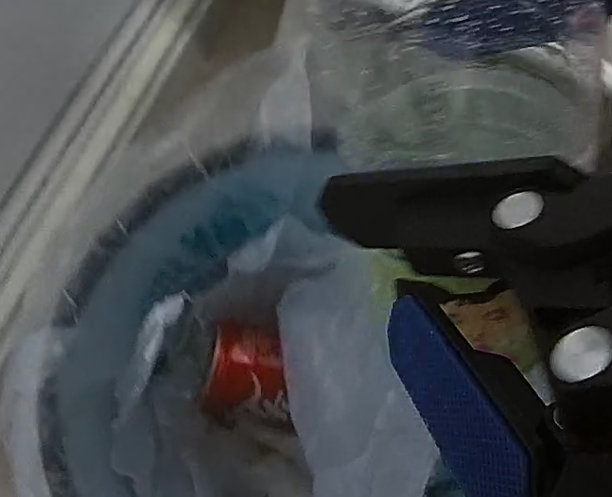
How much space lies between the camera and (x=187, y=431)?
320 mm

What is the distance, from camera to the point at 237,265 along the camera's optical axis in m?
0.307

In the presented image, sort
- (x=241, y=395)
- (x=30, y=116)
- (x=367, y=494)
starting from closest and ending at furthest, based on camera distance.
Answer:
(x=367, y=494) → (x=241, y=395) → (x=30, y=116)

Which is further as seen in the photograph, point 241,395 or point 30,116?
point 30,116

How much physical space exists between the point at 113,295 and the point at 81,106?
1.090 ft

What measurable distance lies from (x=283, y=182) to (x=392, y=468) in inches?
5.72

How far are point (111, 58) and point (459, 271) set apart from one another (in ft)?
1.626

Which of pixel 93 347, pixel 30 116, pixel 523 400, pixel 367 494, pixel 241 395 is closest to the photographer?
pixel 523 400

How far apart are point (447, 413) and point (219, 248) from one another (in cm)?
20.9

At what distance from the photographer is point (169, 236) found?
0.261 m

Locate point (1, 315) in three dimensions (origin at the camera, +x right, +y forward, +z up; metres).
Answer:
(-0.250, 0.447, -0.064)

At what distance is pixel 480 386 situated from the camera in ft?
0.281

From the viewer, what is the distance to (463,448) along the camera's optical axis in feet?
0.288

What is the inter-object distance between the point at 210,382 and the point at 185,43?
1.280ft

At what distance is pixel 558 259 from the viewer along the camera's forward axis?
107mm

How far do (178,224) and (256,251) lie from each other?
5.8 centimetres

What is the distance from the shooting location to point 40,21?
40.2cm

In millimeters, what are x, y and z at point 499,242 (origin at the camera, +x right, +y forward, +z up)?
(39, 113, 0)

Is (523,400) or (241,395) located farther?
(241,395)

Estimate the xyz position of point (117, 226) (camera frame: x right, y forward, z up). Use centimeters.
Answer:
(-8.0, 24.3, 0.9)

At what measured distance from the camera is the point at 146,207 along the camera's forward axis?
0.817 feet

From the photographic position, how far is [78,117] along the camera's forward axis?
508 mm

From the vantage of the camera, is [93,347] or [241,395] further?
[241,395]
